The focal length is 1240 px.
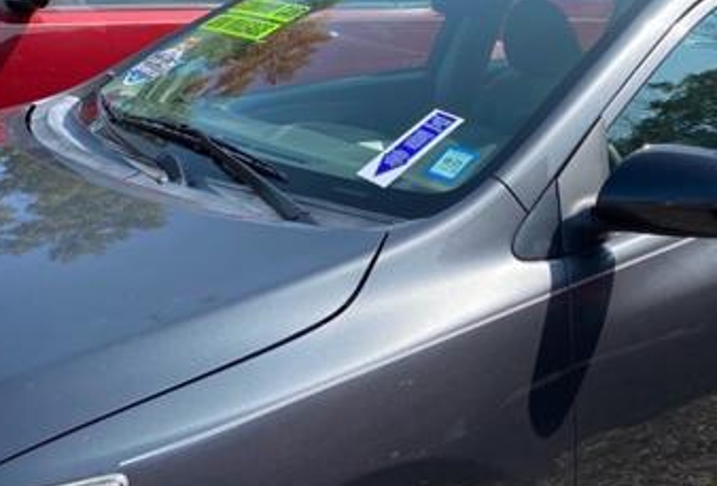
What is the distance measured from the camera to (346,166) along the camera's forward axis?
2575 millimetres

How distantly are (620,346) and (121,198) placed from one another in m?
1.05

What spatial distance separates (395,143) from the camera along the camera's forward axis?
260cm

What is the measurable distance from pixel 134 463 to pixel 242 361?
253 mm

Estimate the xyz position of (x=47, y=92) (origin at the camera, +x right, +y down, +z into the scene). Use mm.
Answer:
(-1179, -572, 4841)

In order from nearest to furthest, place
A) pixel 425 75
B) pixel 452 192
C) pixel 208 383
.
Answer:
pixel 208 383 < pixel 452 192 < pixel 425 75

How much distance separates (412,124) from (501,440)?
2.51ft

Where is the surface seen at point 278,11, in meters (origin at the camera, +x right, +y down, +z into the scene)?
(-0.21, -0.62, 3.37)

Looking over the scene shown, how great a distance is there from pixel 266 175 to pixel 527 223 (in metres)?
0.58

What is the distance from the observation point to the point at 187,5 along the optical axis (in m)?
5.20

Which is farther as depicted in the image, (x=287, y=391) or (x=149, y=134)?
(x=149, y=134)

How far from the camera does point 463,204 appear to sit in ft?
7.63

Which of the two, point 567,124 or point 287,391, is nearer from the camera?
point 287,391

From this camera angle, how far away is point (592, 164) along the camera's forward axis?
245 centimetres

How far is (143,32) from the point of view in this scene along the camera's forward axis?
504cm

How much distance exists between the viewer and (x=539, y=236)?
2.35 meters

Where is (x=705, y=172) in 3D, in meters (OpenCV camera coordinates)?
(0.65, -0.13, 2.29)

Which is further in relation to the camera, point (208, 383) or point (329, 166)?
point (329, 166)

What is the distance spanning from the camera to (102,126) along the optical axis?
308 cm

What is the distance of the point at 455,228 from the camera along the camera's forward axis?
2282 mm

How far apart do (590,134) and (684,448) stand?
2.32ft

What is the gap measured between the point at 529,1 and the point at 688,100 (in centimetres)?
45

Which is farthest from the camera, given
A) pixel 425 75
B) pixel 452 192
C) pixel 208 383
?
pixel 425 75
